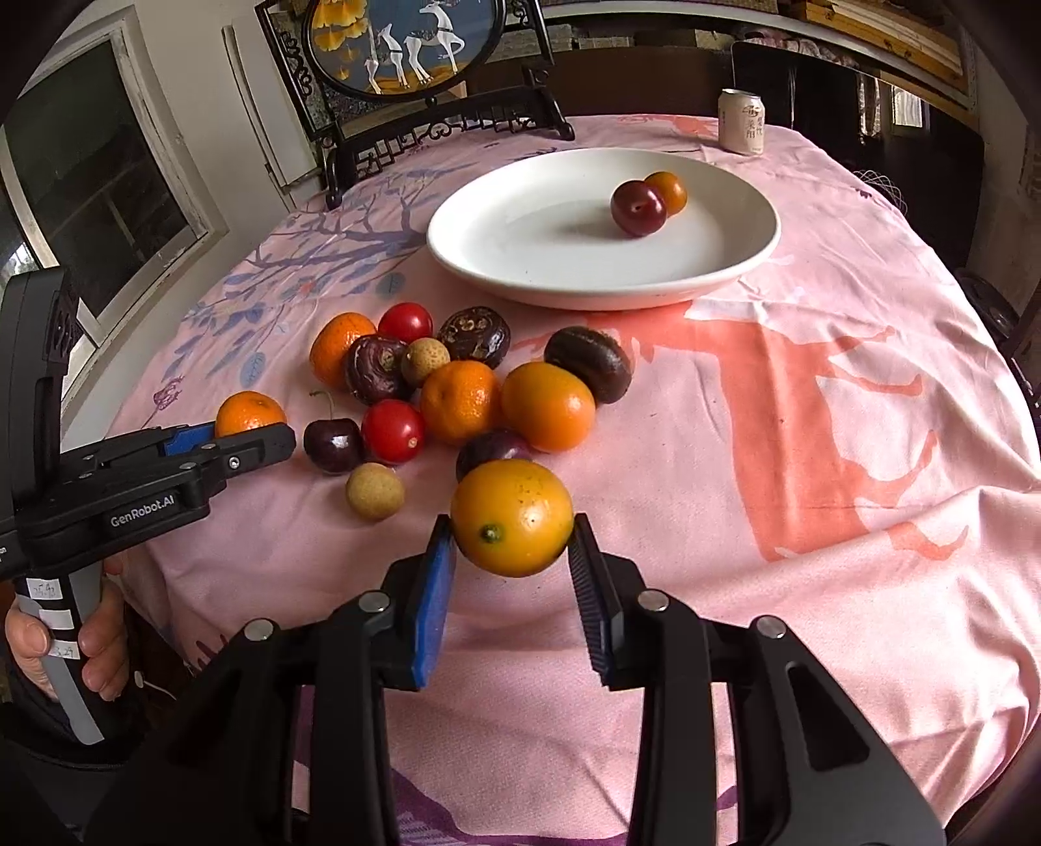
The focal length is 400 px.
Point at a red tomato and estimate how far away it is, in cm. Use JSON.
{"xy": [392, 427], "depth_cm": 16.9}
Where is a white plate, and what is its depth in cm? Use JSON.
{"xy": [533, 233], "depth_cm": 27.9}
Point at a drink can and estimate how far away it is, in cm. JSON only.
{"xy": [749, 118], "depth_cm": 32.5}
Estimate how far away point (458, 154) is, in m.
0.512
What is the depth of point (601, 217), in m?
0.279
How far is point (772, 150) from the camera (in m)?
0.371
